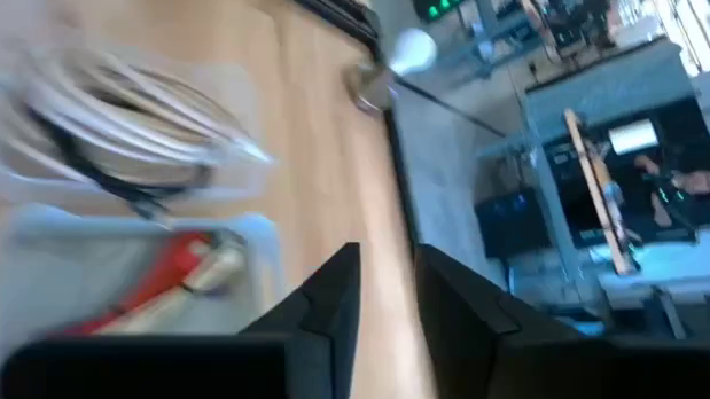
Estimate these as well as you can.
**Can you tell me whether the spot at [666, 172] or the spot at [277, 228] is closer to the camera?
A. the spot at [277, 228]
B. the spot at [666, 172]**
A

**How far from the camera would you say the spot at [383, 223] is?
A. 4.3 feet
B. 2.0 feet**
B

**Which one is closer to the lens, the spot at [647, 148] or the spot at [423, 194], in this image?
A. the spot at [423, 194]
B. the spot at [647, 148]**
A

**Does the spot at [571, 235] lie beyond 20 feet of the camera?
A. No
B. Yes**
A

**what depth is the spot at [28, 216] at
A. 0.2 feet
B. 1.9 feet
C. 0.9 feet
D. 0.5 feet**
C

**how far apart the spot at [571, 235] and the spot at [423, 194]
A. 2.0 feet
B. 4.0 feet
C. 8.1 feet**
B

